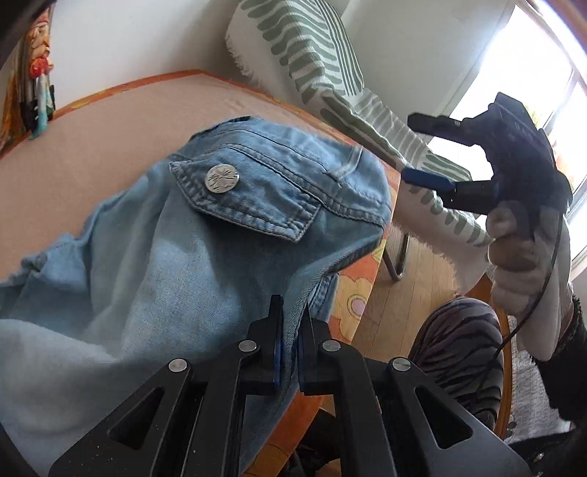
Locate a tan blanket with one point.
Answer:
[92,147]

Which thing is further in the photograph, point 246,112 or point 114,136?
point 246,112

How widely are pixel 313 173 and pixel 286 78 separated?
479 millimetres

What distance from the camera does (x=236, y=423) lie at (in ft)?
0.151

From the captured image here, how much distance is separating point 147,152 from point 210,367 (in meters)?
0.283

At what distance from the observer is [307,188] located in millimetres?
145

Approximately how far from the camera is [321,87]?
45.0cm

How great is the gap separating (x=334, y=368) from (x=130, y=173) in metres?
0.274

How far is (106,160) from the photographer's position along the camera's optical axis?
0.663 ft

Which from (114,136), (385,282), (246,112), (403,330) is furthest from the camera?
(385,282)

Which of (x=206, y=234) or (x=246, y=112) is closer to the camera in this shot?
(x=206, y=234)

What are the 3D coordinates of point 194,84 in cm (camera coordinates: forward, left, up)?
(43.5, 24.4, 40.5)

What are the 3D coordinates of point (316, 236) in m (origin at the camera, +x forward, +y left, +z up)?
(0.141, -0.017, 0.003)

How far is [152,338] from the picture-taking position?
0.100 meters

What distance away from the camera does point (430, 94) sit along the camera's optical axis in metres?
0.886

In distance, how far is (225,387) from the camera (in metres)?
0.055

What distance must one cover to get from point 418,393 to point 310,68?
0.603 meters

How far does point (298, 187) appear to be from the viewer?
0.470 ft
